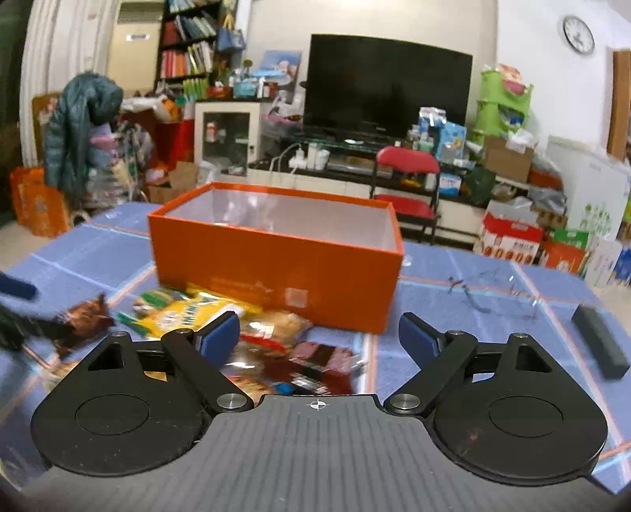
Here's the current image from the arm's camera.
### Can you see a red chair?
yes

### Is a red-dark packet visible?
yes

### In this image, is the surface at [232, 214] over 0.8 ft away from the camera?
yes

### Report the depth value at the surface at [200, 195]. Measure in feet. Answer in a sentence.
The scene depth at the surface at [200, 195] is 1.4 ft.

